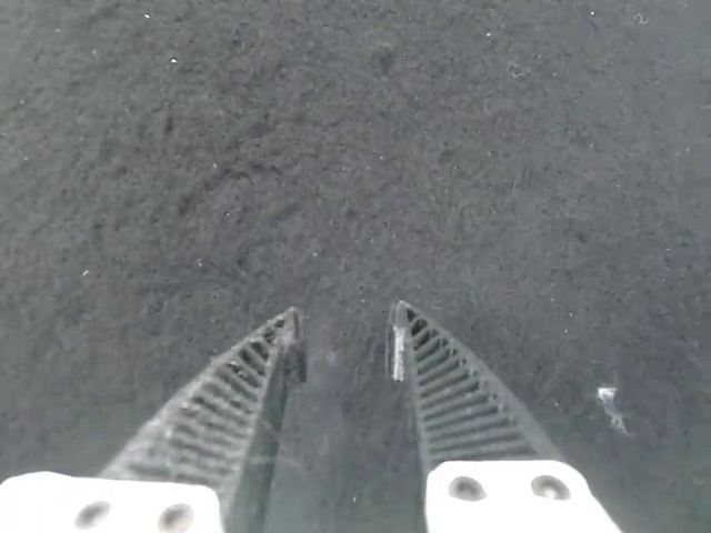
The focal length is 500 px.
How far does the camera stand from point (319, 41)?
7.76 inches

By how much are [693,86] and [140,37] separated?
0.218 metres

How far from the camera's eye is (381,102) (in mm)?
191

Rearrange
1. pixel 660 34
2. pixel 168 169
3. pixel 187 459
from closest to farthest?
pixel 187 459 → pixel 168 169 → pixel 660 34

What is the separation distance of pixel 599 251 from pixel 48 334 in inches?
7.29

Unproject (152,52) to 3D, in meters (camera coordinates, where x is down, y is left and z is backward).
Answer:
(-0.078, 0.074, -0.191)

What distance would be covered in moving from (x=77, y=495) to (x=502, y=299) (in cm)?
13.5

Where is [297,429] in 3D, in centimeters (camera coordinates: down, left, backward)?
(5.2, 1.6, -15.5)

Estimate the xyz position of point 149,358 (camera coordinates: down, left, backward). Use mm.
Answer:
(31, 63, -158)

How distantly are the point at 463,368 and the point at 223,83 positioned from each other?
13.9cm

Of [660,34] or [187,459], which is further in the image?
[660,34]

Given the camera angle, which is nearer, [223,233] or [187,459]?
[187,459]

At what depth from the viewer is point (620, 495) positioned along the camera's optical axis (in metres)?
0.155

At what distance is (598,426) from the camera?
161mm

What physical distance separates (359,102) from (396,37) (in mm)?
33

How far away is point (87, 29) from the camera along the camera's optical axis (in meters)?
0.191

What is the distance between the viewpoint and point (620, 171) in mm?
188

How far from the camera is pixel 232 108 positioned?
0.186 m

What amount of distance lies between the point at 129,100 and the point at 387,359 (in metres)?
0.131

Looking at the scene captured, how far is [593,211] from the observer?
18.3cm

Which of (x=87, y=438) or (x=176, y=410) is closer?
(x=176, y=410)

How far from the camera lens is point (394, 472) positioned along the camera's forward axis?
0.153 m

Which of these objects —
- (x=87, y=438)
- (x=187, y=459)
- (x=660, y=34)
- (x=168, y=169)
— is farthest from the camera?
(x=660, y=34)
